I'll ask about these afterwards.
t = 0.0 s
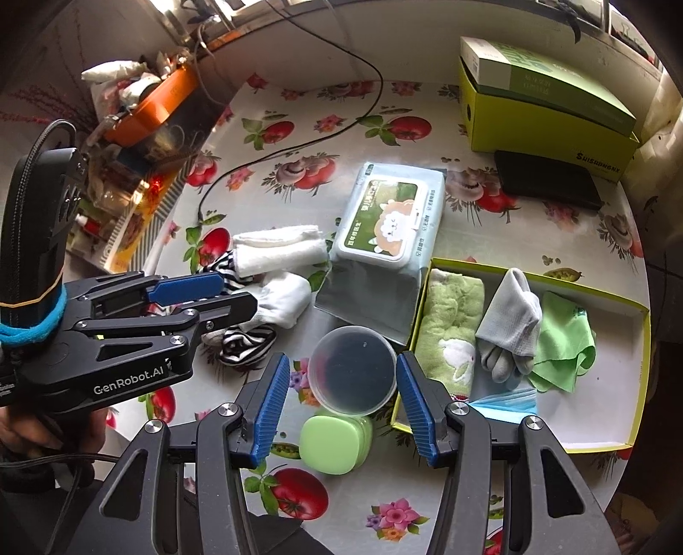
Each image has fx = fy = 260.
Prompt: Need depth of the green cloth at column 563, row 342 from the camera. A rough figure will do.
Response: Somewhere near 177 millimeters.

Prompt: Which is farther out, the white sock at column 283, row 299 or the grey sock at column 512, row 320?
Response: The white sock is further away.

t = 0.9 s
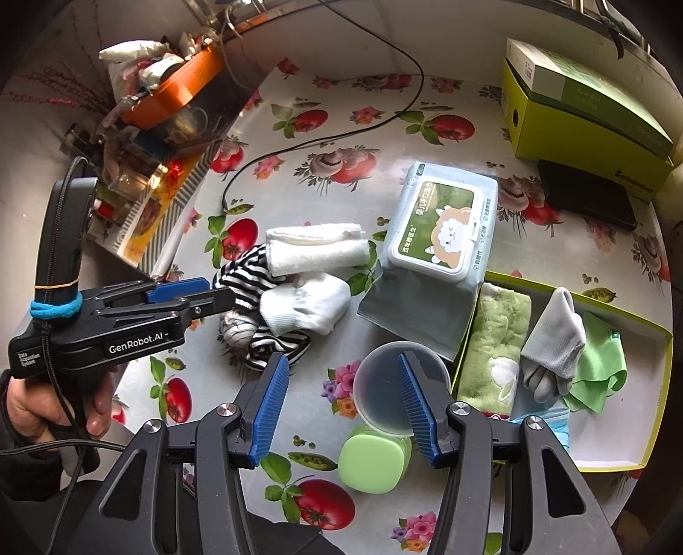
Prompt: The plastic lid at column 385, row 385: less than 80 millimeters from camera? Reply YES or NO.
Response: NO.

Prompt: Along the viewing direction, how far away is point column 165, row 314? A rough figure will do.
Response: Roughly 125 millimeters from the viewpoint.

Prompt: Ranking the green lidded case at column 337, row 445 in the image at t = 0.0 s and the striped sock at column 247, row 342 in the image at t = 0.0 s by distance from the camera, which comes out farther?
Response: It's the striped sock.

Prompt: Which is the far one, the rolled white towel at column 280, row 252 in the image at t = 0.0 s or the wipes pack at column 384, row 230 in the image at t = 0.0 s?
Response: The rolled white towel sits farther back.

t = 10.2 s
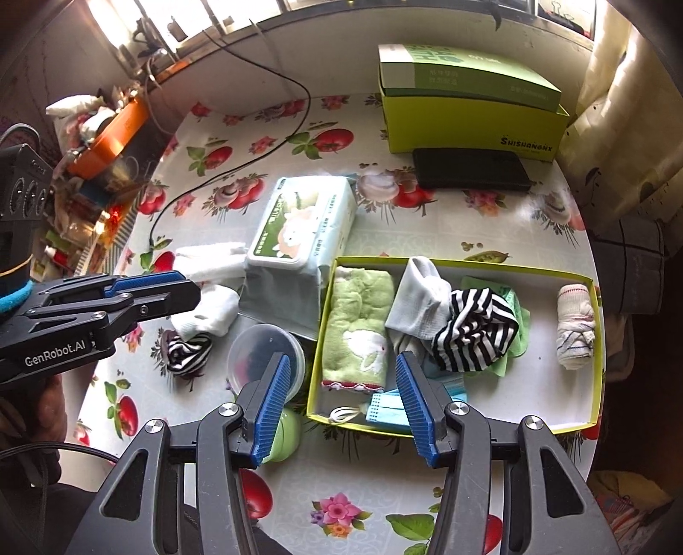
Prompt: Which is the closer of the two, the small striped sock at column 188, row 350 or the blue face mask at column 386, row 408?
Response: That would be the blue face mask.

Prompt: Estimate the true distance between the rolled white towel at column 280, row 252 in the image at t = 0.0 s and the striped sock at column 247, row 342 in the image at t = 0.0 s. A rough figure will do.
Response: Around 101 millimeters, point to point.

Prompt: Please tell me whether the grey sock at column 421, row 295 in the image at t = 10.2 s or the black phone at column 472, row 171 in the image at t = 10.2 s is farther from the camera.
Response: The black phone.

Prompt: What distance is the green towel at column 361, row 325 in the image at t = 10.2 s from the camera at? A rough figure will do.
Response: I'd estimate 225 millimeters.

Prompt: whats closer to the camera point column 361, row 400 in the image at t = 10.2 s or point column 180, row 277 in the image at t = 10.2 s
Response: Point column 180, row 277 in the image at t = 10.2 s is the nearer one.

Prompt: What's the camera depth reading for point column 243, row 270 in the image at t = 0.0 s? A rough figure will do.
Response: Estimated at 267 millimeters.

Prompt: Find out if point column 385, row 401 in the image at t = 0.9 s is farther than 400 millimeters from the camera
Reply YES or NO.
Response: NO.

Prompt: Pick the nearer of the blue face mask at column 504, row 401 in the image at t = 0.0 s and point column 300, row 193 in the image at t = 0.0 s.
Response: Going with the blue face mask at column 504, row 401 in the image at t = 0.0 s.

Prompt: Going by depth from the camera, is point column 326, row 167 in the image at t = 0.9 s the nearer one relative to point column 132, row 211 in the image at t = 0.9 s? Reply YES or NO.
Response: YES.

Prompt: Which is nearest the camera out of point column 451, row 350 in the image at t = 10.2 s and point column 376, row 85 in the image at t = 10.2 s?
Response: I'd say point column 451, row 350 in the image at t = 10.2 s.

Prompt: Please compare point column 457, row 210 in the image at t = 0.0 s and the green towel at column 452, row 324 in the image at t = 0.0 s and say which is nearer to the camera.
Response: The green towel at column 452, row 324 in the image at t = 0.0 s, I think.

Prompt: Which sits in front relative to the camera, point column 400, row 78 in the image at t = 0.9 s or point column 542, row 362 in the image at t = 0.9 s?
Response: Point column 542, row 362 in the image at t = 0.9 s, it seems.

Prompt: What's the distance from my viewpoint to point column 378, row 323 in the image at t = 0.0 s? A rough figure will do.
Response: Approximately 229 millimeters.

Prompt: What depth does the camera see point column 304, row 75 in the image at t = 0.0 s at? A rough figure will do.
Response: Around 411 millimeters.

